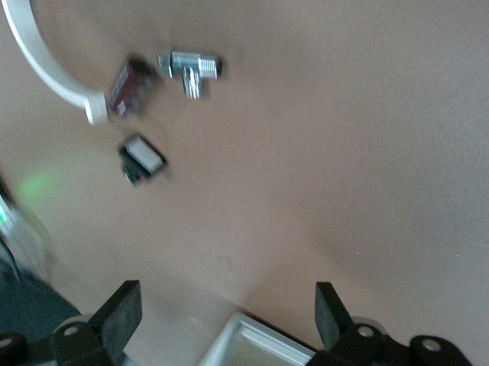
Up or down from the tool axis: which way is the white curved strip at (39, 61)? up
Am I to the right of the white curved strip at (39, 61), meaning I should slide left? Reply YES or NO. YES
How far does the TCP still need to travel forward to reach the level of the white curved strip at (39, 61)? 177 mm
